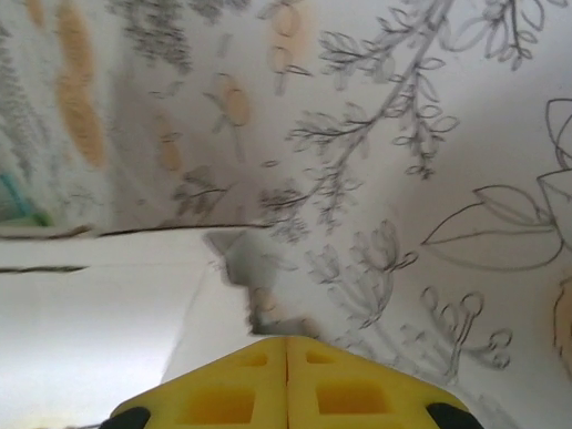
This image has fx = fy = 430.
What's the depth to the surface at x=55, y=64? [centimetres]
about 19.3 cm
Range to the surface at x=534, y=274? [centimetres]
about 7.7 cm
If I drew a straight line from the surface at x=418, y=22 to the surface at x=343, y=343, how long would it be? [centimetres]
about 8.8 cm
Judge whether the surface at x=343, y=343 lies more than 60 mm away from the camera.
yep
